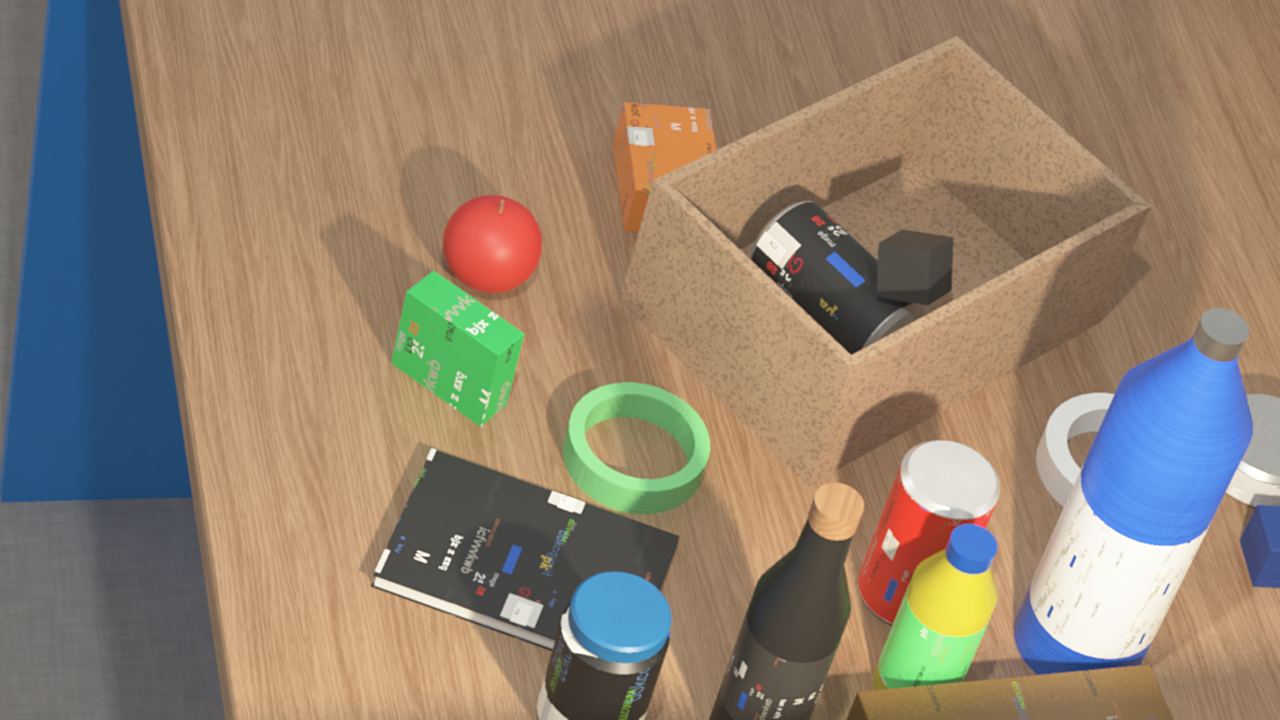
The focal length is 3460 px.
Q1. Need depth of the box at (457, 348) from the camera. (Unit: metres) A rough figure will do.
A1. 2.3 m

Q2. So how far away from us is the point at (541, 303) in this picture (metres)? A rough figure will do.
A2. 2.4 m

Q3. Guess how far the bottle at (942, 614) is from the lens. (Unit: metres) A rough figure will do.
A3. 2.2 m

Q4. How far is the book at (508, 549) from me, looking through this camera (metres)? A rough figure will do.
A4. 2.2 m

Q5. Estimate the true distance between the box at (457, 348) and the point at (258, 584). (Unit: metres) A rough figure will do.
A5. 0.2 m

Q6. Taking depth into account, what's the distance between the point at (1090, 662) and the jar at (607, 651) (metres)? A rough figure will do.
A6. 0.4 m

Q7. How far off is the jar at (607, 651) from whoever took this picture (metres)? A rough figure will do.
A7. 2.1 m

